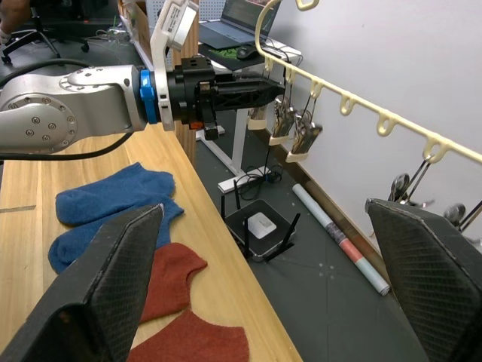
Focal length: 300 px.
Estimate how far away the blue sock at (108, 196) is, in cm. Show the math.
True size ~ 17.8 cm
Edges: (57, 217), (168, 173)
Apparent size = sqrt((168 - 57)**2 + (217 - 173)**2) = 119 px
Distance = focal length * true size / apparent size = 300 * 17.8 / 119 = 44.9 cm
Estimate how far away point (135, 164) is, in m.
0.512
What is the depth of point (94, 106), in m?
0.265
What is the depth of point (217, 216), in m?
0.473
